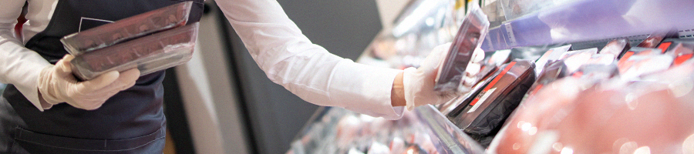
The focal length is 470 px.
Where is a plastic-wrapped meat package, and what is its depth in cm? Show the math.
Position in the image: (139, 54)
Edge pixels: (73, 69), (195, 40)
Size in the image = sqrt((195 - 73)**2 + (69 - 40)**2) = 125 px
Physical size ~ 21.4 cm
Depth = focal length * physical size / size in the image = 470 * 21.4 / 125 = 80.5 cm
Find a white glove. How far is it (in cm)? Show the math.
Position in the image: (81, 91)
Edge pixels: (38, 86), (134, 84)
Size in the image = sqrt((134 - 38)**2 + (86 - 84)**2) = 96 px
Physical size ~ 17.5 cm
Depth = focal length * physical size / size in the image = 470 * 17.5 / 96 = 85.7 cm
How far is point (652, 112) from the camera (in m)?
0.60
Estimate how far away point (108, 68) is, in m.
0.80
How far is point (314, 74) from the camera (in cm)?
103.3
